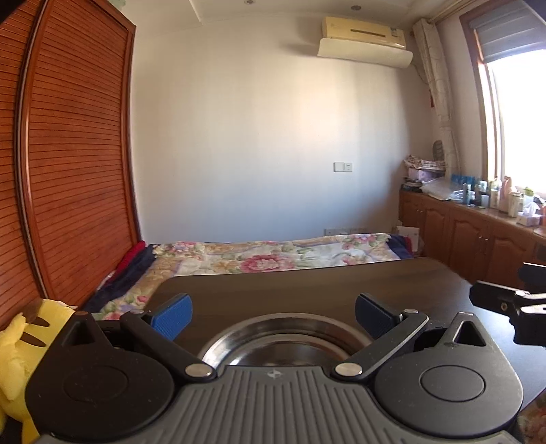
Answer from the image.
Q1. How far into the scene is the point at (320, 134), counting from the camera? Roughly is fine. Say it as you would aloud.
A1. two hundred five centimetres

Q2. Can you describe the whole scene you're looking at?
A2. I see a bright room with pale walls, slatted wooden doors on the left and a window on the right above a wooden cabinet. A round, shiny metal object sits on a dark brown surface in front of my black gripper, with floral fabric beyond it. There is also something yellow at the lower left.

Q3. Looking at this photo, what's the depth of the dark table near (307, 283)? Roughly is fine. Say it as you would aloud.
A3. fifty-one centimetres

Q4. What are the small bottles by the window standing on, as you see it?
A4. The wooden cabinet

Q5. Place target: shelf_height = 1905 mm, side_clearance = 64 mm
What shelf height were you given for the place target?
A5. The shelf height I was given is 1905 mm.

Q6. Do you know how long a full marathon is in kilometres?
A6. About 42.2 kilometres

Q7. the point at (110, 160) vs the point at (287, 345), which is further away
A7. the point at (110, 160)

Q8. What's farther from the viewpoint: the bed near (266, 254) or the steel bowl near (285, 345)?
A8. the bed

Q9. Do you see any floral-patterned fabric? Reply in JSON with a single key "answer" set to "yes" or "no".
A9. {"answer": "yes"}

